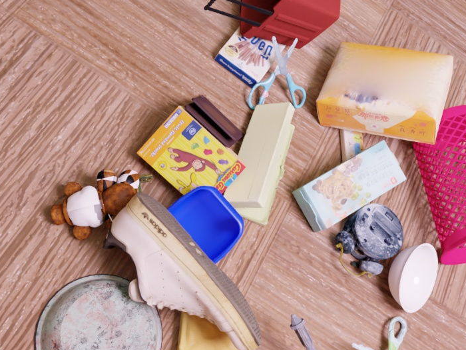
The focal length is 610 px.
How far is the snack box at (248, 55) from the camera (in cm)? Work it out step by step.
Opposite edges: (229, 38), (271, 69)
True span: about 8.8 cm
Span in the image = sqrt((271 - 229)^2 + (69 - 38)^2) = 52 px
Depth = focal length * true span / span in the image = 610 * 8.8 / 52 = 103.2 cm
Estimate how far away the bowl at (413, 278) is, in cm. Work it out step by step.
Opposite edges: (425, 243), (406, 312)
True span: about 11.2 cm
Span in the image = sqrt((425 - 406)^2 + (312 - 243)^2) = 72 px
Depth = focal length * true span / span in the image = 610 * 11.2 / 72 = 94.9 cm
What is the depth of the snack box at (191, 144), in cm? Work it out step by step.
Opposite edges: (157, 128), (226, 189)
True span: about 13.1 cm
Span in the image = sqrt((226 - 157)^2 + (189 - 128)^2) = 92 px
Depth = focal length * true span / span in the image = 610 * 13.1 / 92 = 86.9 cm
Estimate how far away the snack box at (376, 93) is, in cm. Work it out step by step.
Opposite edges: (323, 81), (445, 103)
True span: about 20.4 cm
Span in the image = sqrt((445 - 323)^2 + (103 - 81)^2) = 124 px
Depth = focal length * true span / span in the image = 610 * 20.4 / 124 = 100.4 cm
